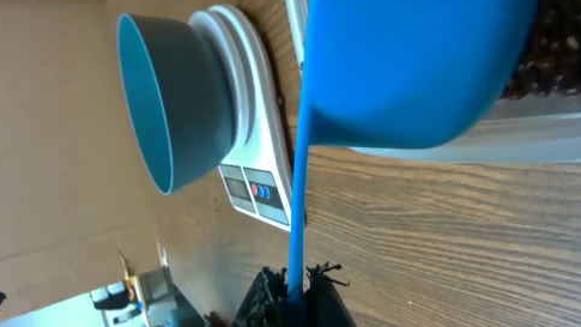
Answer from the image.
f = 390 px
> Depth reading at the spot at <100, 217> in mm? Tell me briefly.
Along the camera's viewing axis, the spot at <100, 217> is 1081 millimeters out.
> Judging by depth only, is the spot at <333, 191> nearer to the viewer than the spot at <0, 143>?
yes
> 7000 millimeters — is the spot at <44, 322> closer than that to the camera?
yes
